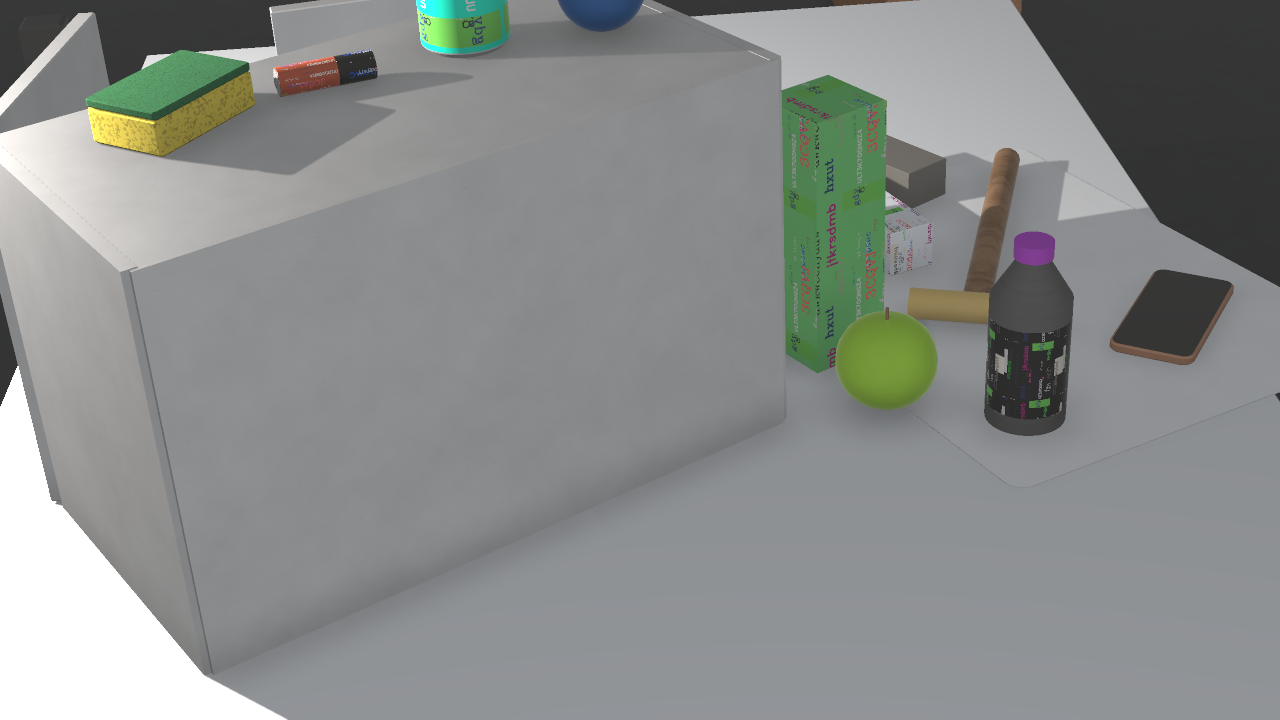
the depth at the hammer located at (981, 257)? Round it.
Answer: approximately 1.7m
Estimate the distance from the camera to the sponge located at (170, 102). Round it.
Answer: approximately 1.3m
From the camera, how far is pixel (101, 110)? Round it.
Answer: approximately 1.3m
What's the distance to the battery located at (325, 73) from the camera position? Round it.
Answer: approximately 1.4m
Estimate the camera's range to pixel (188, 309). Round it.
Answer: approximately 1.2m
what is distance of the phone located at (1172, 317) to the camera
Round it.
Answer: approximately 1.6m
Is pixel (118, 85) less than 0.5m out from the lens? Write 1 for yes and 0 for no.
Answer: 0
